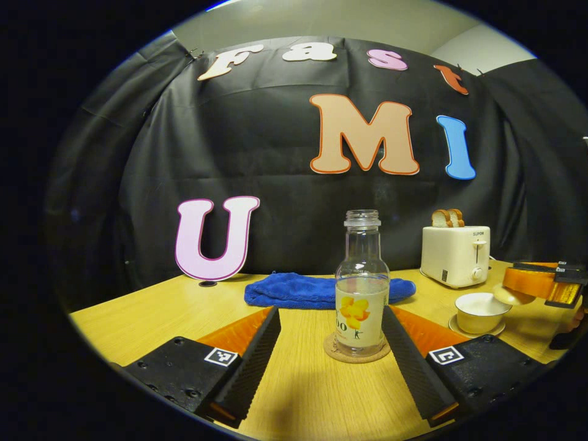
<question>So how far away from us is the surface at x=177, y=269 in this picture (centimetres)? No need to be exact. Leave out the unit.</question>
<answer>63</answer>
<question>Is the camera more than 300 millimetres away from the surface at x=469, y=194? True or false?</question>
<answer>true</answer>
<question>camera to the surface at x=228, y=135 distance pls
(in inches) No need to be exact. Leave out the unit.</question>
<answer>25</answer>
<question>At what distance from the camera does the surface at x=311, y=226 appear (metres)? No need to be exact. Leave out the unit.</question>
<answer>0.62</answer>
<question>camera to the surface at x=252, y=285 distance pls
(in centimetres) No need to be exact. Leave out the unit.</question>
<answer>38</answer>
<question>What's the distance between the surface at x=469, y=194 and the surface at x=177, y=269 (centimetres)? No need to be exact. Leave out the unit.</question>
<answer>118</answer>
